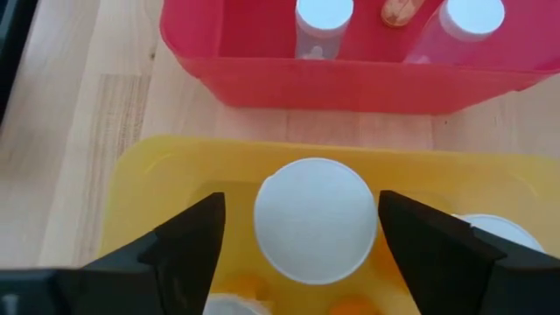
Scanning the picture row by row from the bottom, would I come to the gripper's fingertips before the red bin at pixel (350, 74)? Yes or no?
Yes.
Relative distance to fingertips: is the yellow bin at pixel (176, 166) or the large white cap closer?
The large white cap.
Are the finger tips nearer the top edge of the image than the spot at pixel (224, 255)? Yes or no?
Yes.
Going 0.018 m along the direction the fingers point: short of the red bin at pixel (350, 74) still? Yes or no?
Yes.
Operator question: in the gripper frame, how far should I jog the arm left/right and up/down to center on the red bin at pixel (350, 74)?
Right: 0.022 m, up: 0.045 m.
